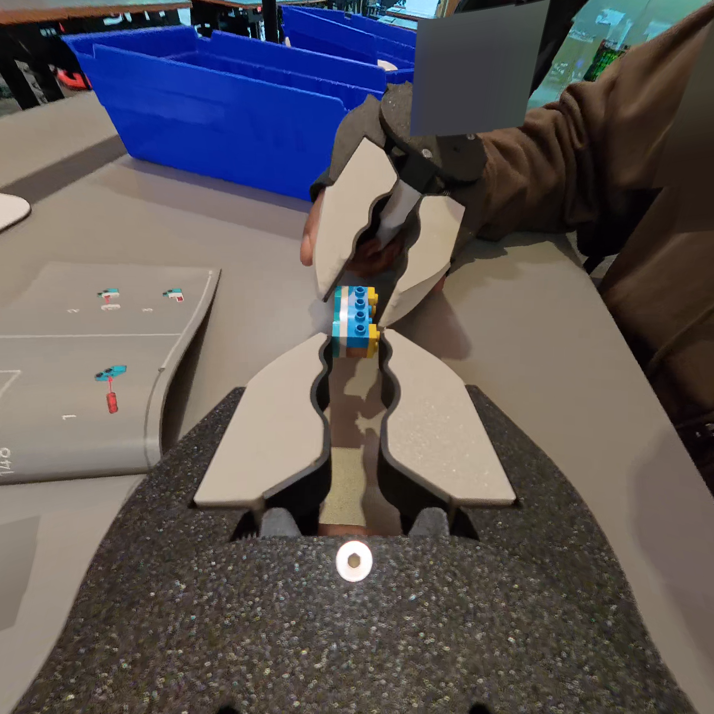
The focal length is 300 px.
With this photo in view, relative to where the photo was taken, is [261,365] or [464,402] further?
[261,365]

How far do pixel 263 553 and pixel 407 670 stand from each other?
2.6 centimetres

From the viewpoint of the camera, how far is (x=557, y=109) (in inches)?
12.43

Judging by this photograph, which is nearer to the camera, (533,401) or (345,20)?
(533,401)

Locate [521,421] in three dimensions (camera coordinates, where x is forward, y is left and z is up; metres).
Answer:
(0.203, -0.112, -0.044)

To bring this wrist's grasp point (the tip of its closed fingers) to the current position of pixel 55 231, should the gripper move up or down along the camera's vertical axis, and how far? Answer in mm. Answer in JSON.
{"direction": "up", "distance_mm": 102}

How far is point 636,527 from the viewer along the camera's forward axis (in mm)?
169

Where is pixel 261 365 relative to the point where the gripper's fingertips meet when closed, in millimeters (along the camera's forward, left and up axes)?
(62, 64, -15)

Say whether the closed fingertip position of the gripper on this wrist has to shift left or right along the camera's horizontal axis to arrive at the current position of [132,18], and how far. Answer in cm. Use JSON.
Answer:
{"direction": "left", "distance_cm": 142.5}

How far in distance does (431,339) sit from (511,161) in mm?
209

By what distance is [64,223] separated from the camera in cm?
27.5

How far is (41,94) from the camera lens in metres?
1.714

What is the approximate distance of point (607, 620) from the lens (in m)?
0.047

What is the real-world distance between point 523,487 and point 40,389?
205 millimetres

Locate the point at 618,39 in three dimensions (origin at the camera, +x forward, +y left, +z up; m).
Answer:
(3.090, -2.699, 3.274)

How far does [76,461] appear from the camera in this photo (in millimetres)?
139

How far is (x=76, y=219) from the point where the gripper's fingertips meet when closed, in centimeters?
31.8

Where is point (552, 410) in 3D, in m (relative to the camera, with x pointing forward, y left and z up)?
(0.212, -0.138, -0.038)

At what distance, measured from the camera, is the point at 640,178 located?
0.935 ft

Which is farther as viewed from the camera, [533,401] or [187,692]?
[533,401]

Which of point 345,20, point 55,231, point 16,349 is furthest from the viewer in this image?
point 345,20

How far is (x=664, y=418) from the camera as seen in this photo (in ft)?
0.723

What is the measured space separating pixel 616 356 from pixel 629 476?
113 millimetres

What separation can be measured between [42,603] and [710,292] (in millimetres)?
397

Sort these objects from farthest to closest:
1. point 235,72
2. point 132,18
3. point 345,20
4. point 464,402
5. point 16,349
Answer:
point 132,18 > point 345,20 > point 235,72 > point 16,349 > point 464,402

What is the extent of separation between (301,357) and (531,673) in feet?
0.298

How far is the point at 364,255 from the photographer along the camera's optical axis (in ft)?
0.715
